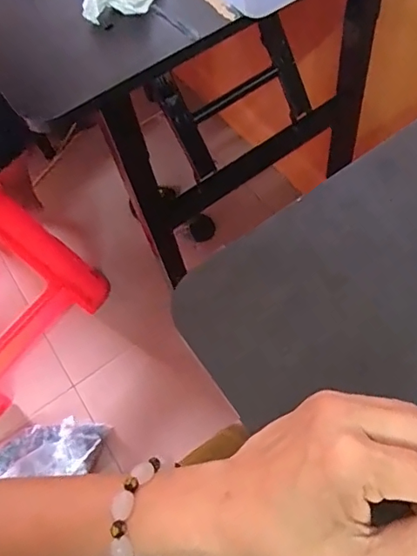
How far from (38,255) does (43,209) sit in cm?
33.1

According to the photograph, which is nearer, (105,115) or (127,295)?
(105,115)

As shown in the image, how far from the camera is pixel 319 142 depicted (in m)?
0.694

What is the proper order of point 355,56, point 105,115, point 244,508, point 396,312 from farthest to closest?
point 355,56 > point 105,115 > point 396,312 > point 244,508

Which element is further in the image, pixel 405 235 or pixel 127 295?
pixel 127 295

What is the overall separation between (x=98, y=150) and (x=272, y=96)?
0.492 m

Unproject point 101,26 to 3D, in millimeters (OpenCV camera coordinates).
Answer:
(-104, -243, 473)

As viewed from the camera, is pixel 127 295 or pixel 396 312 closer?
pixel 396 312

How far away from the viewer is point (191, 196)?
0.646m

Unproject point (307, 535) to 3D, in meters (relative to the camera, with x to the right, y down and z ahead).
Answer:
(0.043, 0.110, 0.223)

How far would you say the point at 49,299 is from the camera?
3.265ft

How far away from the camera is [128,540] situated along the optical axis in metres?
0.271

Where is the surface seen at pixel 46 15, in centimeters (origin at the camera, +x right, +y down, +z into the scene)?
(-18.8, -30.5, 57.1)

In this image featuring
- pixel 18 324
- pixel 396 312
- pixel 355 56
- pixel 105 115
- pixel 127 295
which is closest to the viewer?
pixel 396 312

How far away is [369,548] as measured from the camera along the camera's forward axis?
221 millimetres

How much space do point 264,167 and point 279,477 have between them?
504mm

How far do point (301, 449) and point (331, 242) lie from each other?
14.7 cm

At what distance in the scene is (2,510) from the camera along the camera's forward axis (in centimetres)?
31.1

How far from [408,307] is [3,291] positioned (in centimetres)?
107.1

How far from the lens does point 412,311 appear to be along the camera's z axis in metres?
0.309

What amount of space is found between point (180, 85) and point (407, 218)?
1.447 ft

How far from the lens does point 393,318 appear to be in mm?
310

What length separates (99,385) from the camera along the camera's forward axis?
1.076m
